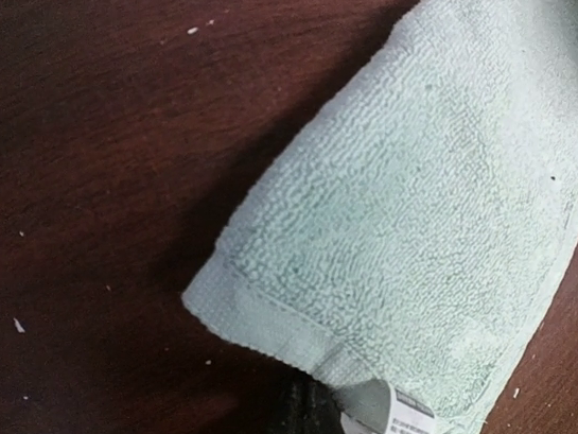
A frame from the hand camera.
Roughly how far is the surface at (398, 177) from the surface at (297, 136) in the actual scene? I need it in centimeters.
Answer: 2.9 cm
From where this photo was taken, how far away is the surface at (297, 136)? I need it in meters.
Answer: 0.086 m
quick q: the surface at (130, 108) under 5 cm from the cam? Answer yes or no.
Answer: no
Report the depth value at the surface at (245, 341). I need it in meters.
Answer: 0.079 m
